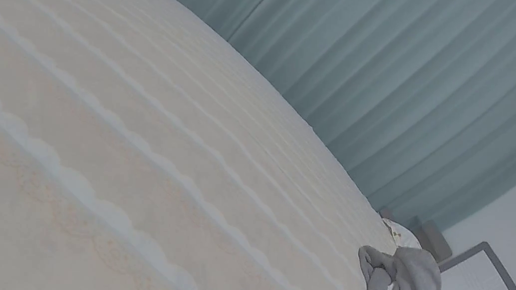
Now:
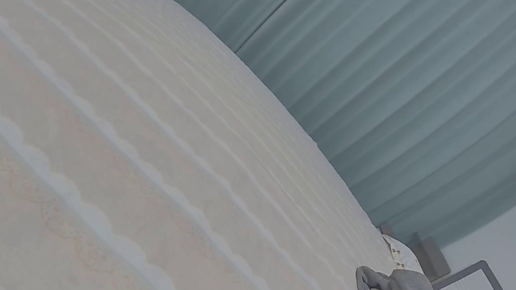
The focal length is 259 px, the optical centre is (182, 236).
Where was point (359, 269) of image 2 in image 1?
[362, 249]
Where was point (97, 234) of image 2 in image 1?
[78, 199]
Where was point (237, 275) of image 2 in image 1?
[234, 246]
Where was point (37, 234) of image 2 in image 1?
[12, 197]
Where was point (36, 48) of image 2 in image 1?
[18, 27]
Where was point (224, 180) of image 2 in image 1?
[217, 153]
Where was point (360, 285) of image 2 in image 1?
[363, 264]
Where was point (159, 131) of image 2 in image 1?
[147, 104]
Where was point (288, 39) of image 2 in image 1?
[279, 25]
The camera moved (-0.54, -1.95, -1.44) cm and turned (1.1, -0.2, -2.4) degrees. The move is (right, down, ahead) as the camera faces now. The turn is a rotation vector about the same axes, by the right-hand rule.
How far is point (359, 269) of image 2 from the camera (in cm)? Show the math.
In image 1: (362, 249)
Lens distortion: too large to triangulate
Depth ≈ 46.4 cm
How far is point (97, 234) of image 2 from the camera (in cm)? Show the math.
In image 1: (78, 199)
Lens distortion: small
Corrected for the turn = (78, 199) rotated by (-1.1, 0.2, 2.4) degrees = (81, 200)
Parallax in y = 200 - 234 = -34 px
Pixels from centre = 200 - 236 = -36 px
Depth = (focal length · move down - pixels from centre · move ahead) / parallax = (259 · (-1.95) - (-36) · (-1.44)) / (-34) = (-505.05 - 51.84) / (-34) = -556.89 / (-34) = 16.4 cm
